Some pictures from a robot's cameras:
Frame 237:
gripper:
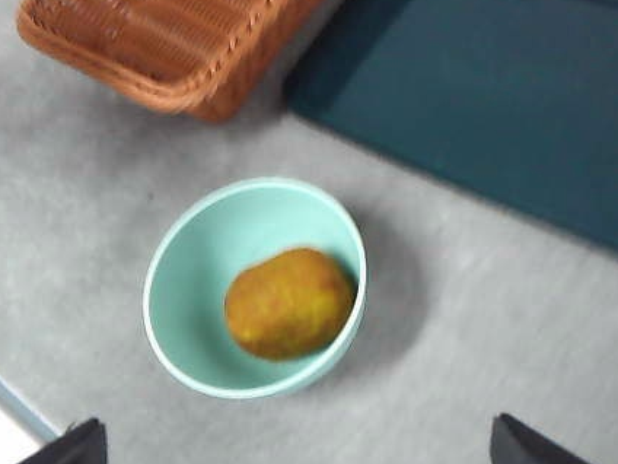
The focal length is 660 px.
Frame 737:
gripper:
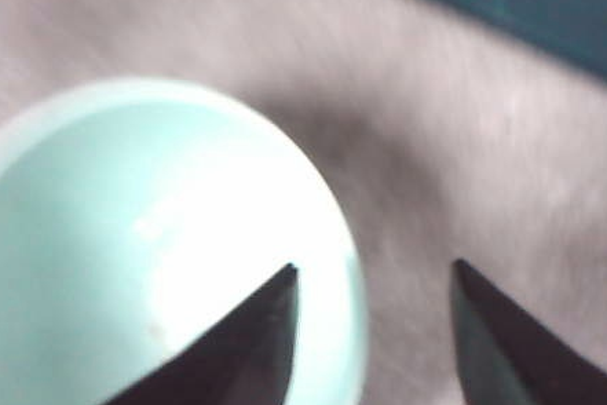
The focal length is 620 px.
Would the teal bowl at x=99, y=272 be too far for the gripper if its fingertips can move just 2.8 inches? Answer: Yep
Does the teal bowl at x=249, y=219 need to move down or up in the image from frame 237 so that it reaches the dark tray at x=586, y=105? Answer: Up
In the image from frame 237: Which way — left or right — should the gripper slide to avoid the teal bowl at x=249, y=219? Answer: Right
